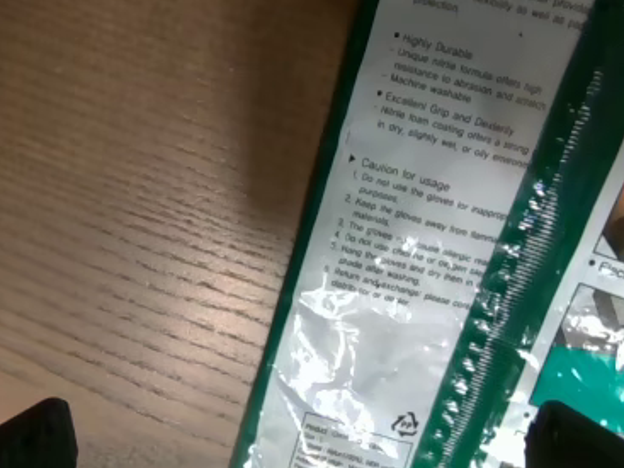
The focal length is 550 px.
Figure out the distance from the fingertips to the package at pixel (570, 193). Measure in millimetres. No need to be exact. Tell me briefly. 98 mm in a straight line.
